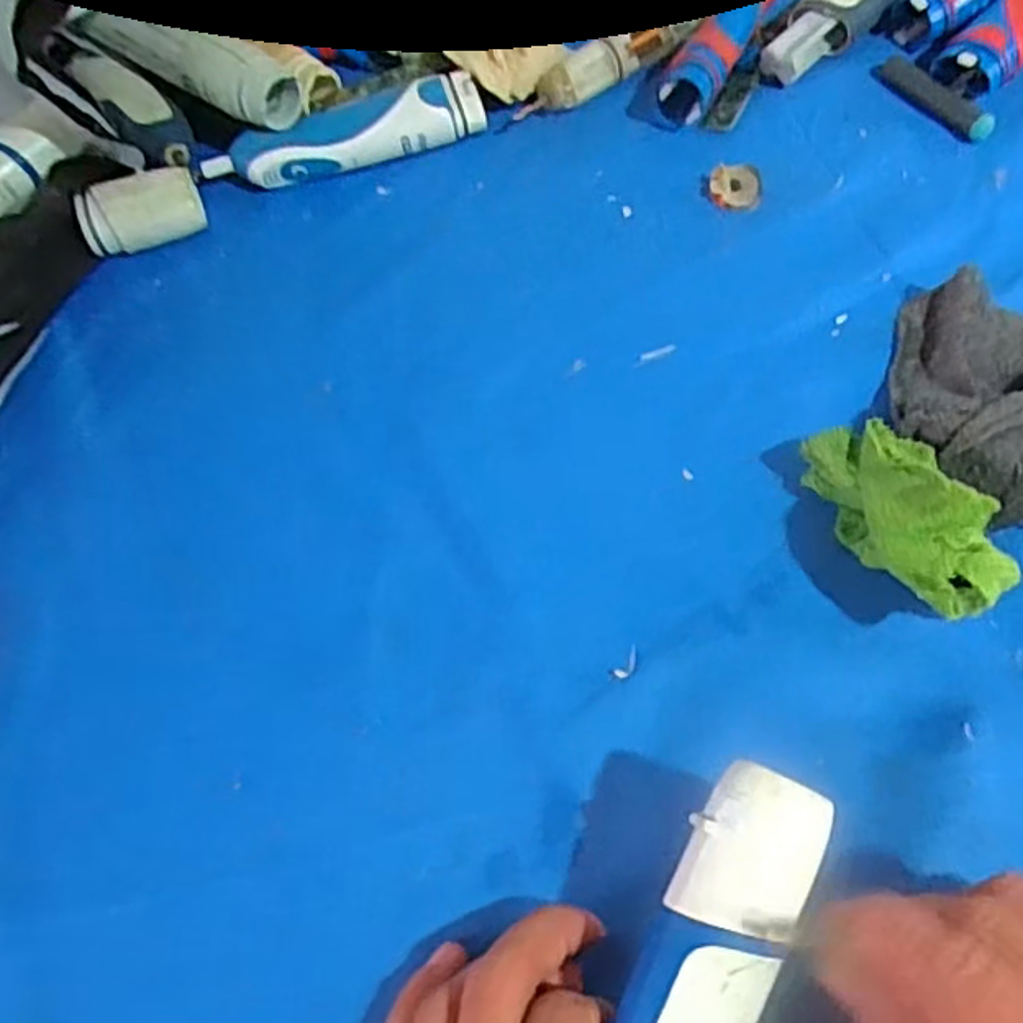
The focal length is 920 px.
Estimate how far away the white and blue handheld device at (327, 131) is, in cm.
47.3
